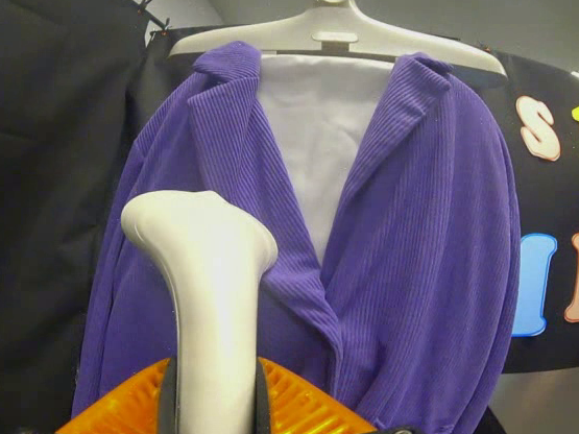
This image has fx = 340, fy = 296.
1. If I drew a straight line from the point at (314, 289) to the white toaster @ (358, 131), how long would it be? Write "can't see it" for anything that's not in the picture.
can't see it
2. Can you tell how far the point at (401, 192) is from the camera?
In this image, the depth of the point at (401, 192) is roughly 247 millimeters.
3. Could you tell me how far apart the point at (28, 111) and the point at (150, 179) really are?
The 3D distance between the point at (28, 111) and the point at (150, 179) comes to 606 millimeters.
4. between the point at (283, 44) and the cream garment steamer @ (210, 304) which is further from camera
Write "can't see it" for anything that's not in the picture.
Given the point at (283, 44) and the cream garment steamer @ (210, 304), the farther one from the lens is the point at (283, 44).
5. Can you see the purple ribbed jacket?
Yes.
